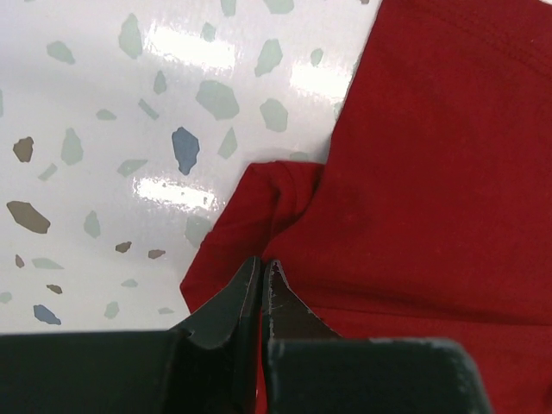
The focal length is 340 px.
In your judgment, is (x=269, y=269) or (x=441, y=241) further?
(x=441, y=241)

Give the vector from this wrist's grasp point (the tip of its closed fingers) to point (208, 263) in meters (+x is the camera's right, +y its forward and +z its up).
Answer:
(-0.029, 0.021, -0.003)

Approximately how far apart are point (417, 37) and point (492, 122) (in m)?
0.05

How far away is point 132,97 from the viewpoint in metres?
0.15

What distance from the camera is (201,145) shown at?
6.21 inches

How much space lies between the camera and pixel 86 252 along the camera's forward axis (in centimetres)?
17.0

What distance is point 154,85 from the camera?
0.15 m

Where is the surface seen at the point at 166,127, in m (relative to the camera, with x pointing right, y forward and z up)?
(-0.053, 0.155, 0.038)

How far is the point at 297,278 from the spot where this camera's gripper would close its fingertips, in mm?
19

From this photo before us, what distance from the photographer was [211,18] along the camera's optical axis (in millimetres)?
142

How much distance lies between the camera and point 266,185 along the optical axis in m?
0.16

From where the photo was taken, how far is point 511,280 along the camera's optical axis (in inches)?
6.61

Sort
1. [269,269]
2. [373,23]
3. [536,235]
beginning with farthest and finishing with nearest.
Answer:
[536,235], [373,23], [269,269]

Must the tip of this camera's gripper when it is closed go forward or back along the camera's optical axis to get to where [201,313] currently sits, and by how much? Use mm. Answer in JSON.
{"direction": "back", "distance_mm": 62}

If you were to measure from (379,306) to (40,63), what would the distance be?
0.628 ft

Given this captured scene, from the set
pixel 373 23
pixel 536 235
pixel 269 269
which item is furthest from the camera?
pixel 536 235

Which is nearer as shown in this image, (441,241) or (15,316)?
(441,241)

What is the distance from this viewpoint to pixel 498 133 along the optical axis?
0.15 m

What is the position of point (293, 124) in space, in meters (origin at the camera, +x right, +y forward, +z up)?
(0.006, 0.157, 0.040)

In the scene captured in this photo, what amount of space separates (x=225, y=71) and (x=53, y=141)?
0.09 metres

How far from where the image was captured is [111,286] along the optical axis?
0.18m

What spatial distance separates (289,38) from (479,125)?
9.3 cm

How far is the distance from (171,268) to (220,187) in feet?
0.17

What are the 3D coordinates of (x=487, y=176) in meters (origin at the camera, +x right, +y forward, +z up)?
(0.095, 0.153, 0.015)

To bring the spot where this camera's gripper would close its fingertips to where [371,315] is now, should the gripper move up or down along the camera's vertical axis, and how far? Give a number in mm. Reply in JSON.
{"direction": "down", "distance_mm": 29}

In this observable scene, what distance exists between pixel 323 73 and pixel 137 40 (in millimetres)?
82
